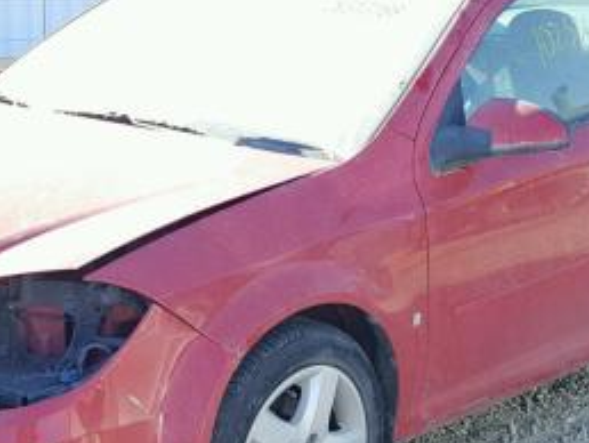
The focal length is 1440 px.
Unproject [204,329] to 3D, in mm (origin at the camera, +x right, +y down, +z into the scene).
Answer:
(-211, 254, 3348)

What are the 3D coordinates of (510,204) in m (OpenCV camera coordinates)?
(0.63, -0.05, 4.25)

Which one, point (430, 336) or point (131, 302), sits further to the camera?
point (430, 336)

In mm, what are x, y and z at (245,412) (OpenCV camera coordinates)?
(-119, 462, 3470)

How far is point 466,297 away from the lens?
4.15 meters

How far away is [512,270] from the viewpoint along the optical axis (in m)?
4.30

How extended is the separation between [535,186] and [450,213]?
43 cm

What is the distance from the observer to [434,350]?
4083mm

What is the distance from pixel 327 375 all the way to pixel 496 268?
775 mm

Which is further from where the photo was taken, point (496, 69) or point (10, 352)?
point (496, 69)

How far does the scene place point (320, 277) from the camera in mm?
3637

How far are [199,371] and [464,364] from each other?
115 centimetres

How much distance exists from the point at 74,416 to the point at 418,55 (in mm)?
1590

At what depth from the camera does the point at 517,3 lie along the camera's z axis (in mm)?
4498

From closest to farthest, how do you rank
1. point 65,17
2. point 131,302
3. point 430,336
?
1. point 131,302
2. point 430,336
3. point 65,17

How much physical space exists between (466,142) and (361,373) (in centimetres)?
73

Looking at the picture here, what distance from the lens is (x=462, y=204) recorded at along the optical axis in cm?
409

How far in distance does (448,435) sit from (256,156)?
1.56 meters

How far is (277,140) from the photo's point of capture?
3.97m

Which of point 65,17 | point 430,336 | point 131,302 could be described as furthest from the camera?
point 65,17

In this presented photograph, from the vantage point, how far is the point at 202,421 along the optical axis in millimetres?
3351

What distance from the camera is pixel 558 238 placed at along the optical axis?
14.6 ft
